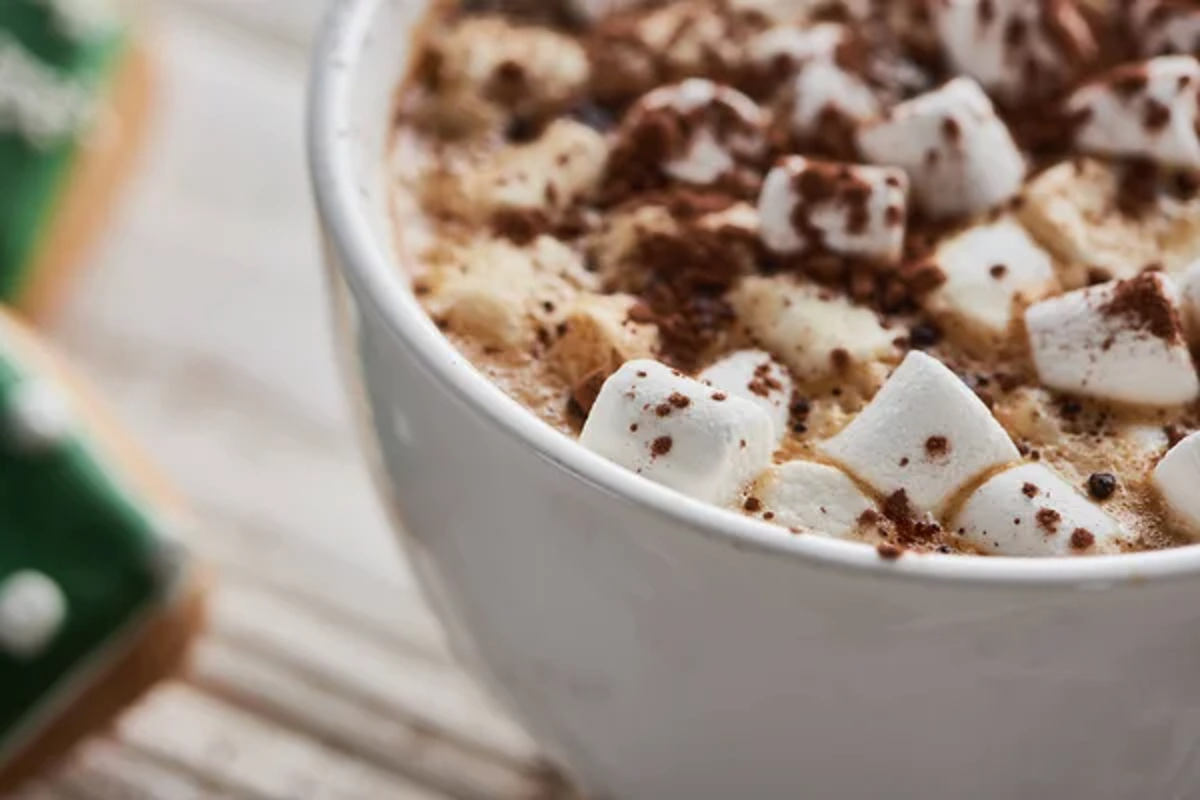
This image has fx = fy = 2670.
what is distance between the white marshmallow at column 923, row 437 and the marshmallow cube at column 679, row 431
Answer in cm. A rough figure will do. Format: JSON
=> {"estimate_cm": 2}
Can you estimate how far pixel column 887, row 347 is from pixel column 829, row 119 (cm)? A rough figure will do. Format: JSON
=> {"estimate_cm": 3}
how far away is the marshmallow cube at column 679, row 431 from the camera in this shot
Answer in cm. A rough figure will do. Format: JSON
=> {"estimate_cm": 22}
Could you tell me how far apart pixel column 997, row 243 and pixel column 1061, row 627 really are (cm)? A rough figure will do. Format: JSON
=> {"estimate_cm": 5}
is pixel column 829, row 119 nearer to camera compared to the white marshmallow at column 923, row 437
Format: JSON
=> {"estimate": false}
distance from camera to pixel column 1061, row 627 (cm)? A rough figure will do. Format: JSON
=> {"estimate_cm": 20}
